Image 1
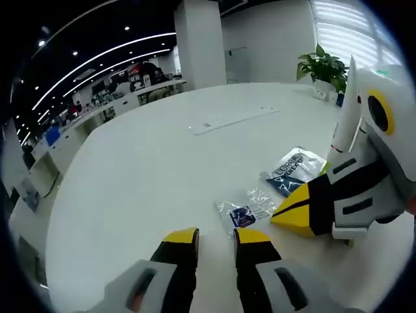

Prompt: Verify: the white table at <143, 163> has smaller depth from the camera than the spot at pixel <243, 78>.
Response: yes

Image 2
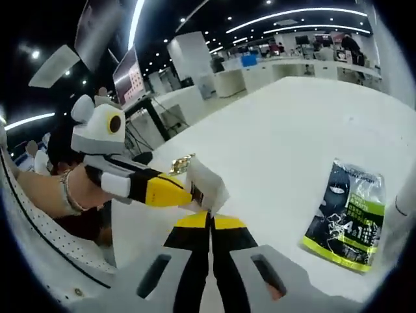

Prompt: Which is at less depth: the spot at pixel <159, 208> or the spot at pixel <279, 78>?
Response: The spot at pixel <159, 208>, I think.

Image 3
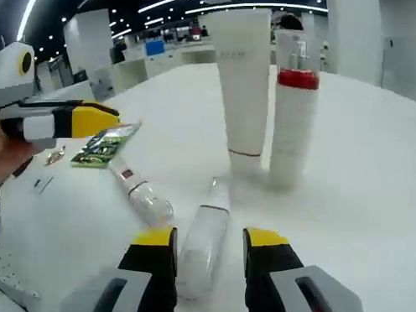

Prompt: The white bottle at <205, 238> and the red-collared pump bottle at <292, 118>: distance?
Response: 12.4 centimeters or so.

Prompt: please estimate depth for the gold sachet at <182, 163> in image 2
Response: Roughly 32.8 centimeters.

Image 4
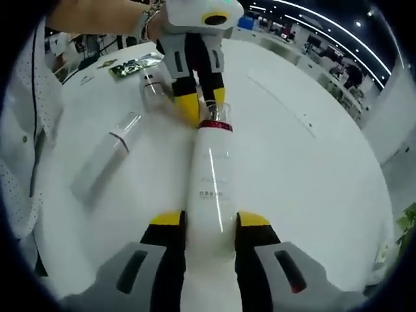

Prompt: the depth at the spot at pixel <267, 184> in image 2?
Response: Looks like 19.8 centimeters.

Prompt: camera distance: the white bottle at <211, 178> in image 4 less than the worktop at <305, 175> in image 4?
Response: yes

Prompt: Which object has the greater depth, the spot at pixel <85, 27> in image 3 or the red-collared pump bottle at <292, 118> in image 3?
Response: Farther: the spot at pixel <85, 27> in image 3

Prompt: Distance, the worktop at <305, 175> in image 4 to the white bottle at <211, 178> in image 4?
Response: Around 15.9 centimeters, point to point.

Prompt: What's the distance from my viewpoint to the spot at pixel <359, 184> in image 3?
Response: Looks like 17.4 centimeters.

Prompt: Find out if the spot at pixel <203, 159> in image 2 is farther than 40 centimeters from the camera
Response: no

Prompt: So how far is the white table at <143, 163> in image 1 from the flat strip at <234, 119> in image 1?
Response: That's roughly 23.9 centimeters.

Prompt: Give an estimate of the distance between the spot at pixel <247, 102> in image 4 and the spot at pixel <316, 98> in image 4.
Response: ~35.6 centimeters

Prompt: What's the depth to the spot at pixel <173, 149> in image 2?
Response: About 41.2 centimeters from the camera.

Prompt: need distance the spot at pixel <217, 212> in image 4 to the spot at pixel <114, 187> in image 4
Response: About 11.9 centimeters, straight-line.

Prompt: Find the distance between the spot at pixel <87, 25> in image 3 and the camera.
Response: Somewhere near 278.0 centimeters.

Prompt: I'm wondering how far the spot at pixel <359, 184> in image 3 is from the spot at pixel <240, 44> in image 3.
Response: ~22.8 centimeters

